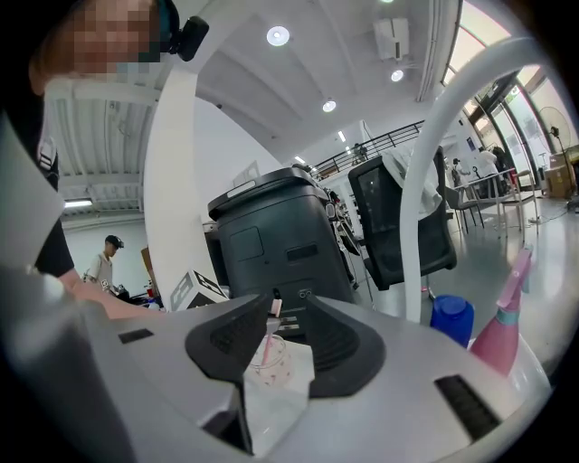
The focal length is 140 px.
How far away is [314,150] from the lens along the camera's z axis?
5.857 m

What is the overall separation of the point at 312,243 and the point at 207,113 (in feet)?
9.763

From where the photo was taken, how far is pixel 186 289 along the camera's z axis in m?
0.145

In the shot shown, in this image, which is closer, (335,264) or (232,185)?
(335,264)

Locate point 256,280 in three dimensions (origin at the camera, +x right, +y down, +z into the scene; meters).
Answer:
(-0.145, 0.221, 0.545)

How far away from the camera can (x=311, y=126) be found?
4889 mm

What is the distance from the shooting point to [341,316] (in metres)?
0.064

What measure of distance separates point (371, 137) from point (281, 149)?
3.933 m

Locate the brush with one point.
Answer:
(267, 343)

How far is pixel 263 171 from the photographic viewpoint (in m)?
2.685

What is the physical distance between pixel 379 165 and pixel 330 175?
5.313 meters

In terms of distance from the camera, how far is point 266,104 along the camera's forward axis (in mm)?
3679

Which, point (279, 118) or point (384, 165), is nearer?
point (384, 165)

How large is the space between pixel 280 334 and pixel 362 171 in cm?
78.4

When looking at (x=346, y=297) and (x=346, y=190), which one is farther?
(x=346, y=190)

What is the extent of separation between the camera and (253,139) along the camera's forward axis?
8.973 feet

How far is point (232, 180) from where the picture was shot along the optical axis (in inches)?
77.67

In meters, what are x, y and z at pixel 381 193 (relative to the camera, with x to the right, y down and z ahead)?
(0.385, -0.151, 0.513)
